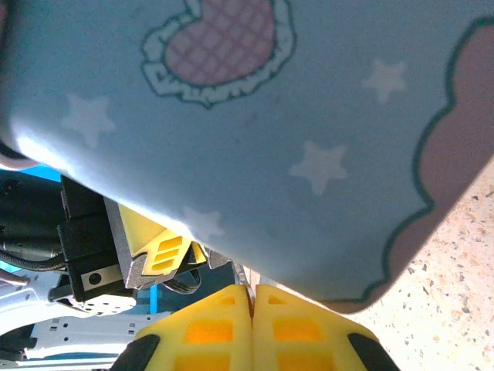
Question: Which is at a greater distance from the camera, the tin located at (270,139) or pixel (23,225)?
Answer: pixel (23,225)

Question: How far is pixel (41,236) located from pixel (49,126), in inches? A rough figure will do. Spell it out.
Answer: eight inches

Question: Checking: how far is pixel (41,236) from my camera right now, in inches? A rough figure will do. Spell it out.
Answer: eight inches

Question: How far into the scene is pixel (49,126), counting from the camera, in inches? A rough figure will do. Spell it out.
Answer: two inches

